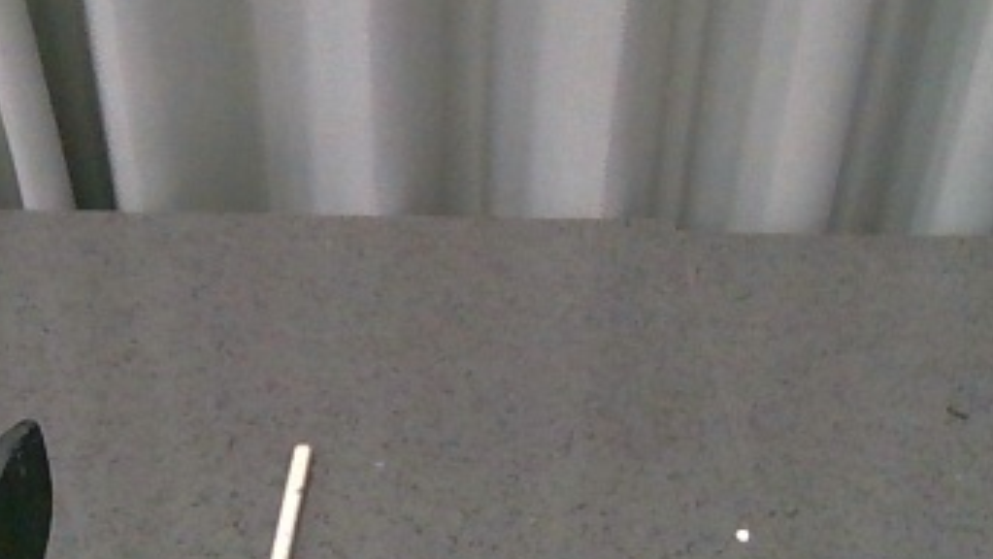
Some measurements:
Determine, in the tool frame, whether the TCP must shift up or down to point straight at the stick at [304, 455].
In gripper coordinates, the vertical direction toward the stick at [304, 455] is down.
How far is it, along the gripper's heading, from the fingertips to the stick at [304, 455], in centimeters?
30.2 cm or so.
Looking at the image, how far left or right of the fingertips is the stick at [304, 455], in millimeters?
56 mm left to line up with the stick at [304, 455].
